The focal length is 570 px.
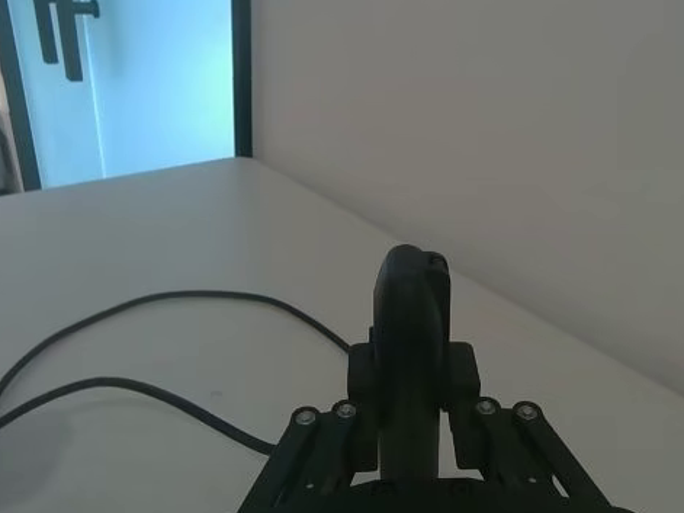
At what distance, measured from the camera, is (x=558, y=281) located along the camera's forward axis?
450 mm

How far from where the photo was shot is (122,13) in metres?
1.06

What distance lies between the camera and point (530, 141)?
17.27 inches

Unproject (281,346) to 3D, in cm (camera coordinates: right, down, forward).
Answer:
(-4.0, 6.1, 39.2)

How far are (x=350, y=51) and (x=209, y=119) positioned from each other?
375 mm

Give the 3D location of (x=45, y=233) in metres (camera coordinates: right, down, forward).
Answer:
(-0.257, -0.021, 0.516)

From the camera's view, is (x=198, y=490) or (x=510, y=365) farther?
(x=510, y=365)

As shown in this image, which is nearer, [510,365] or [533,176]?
[510,365]

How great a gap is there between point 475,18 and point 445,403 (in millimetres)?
379

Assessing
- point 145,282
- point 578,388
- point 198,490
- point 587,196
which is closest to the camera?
point 198,490

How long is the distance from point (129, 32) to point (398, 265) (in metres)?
1.07

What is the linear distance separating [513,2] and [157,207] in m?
0.38

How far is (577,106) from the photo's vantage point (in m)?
0.40

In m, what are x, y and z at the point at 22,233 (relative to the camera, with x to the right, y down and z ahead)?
(-0.275, -0.021, 0.513)

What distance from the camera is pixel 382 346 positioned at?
0.16 m

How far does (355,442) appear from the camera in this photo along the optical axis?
0.15m

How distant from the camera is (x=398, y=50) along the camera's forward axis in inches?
20.58

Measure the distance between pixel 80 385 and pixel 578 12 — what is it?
15.78 inches

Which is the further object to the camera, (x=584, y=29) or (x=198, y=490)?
(x=584, y=29)

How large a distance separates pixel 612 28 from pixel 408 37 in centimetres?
19.4

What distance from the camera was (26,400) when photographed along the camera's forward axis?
33.4 centimetres

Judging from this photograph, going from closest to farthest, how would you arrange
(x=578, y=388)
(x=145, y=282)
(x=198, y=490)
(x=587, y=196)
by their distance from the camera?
(x=198, y=490) → (x=578, y=388) → (x=587, y=196) → (x=145, y=282)

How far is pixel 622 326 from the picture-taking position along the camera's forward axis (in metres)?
0.41
